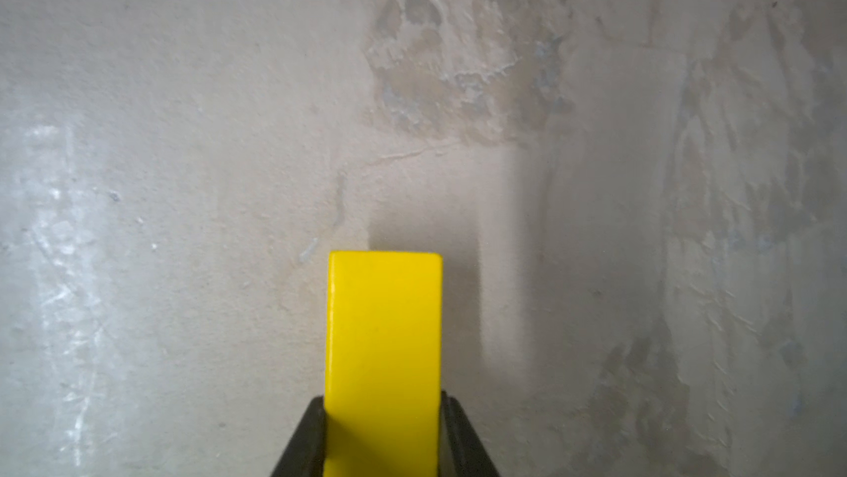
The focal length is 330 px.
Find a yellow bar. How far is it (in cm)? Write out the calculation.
Location: (383, 362)
Opposite edges: (325, 392), (439, 394)
Size in the image = √((439 - 325)² + (394 - 392)²) = 114 px
True size ≈ 3.0 cm
Distance = focal length × true size / size in the image = 330 × 3.0 / 114 = 8.7 cm
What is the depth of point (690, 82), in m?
0.146
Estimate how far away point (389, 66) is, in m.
0.122
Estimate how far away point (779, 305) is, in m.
0.158
